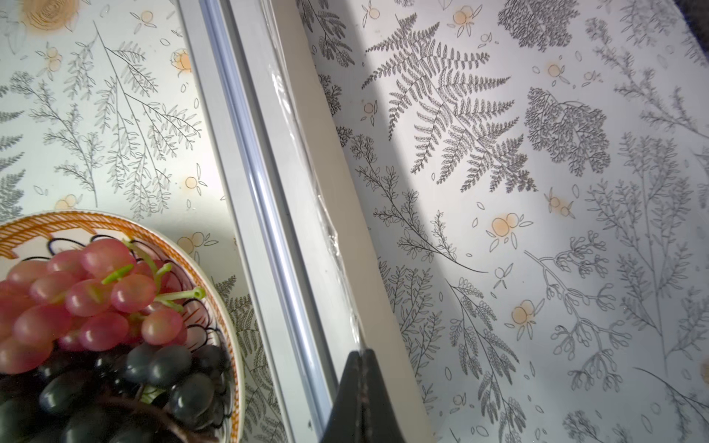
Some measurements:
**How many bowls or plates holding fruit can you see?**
There is one.

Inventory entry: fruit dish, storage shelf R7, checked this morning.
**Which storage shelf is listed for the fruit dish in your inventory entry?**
Shelf R7

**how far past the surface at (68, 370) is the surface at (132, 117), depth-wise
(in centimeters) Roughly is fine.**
Roughly 6 centimetres.

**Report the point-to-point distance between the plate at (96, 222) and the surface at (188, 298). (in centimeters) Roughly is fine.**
It comes to 7 centimetres.

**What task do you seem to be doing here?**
I seem to be reaching toward the long white object lying on the patterned tablecloth.

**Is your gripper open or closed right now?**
My gripper looks closed, with its fingertips together.

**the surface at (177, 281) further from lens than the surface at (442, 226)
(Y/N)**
N

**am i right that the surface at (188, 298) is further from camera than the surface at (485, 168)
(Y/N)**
N

